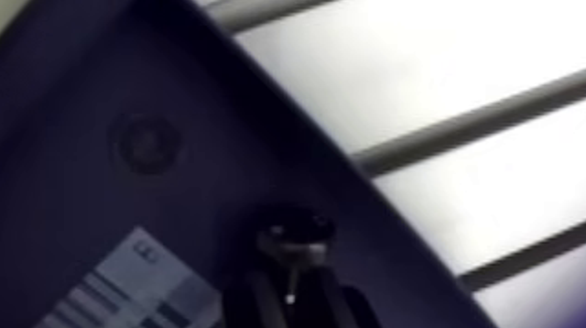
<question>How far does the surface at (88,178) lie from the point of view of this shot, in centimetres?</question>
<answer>Roughly 16.8 cm from the viewpoint.</answer>
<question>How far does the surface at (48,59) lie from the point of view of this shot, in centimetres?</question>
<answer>Roughly 13.3 cm from the viewpoint.</answer>
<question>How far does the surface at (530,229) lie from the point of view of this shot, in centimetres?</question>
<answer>Roughly 21.1 cm from the viewpoint.</answer>
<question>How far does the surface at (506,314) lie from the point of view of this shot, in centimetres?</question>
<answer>Roughly 22.1 cm from the viewpoint.</answer>
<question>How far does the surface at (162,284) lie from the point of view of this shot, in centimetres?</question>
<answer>Roughly 18.2 cm from the viewpoint.</answer>
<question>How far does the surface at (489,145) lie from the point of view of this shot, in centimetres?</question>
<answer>Roughly 19.8 cm from the viewpoint.</answer>
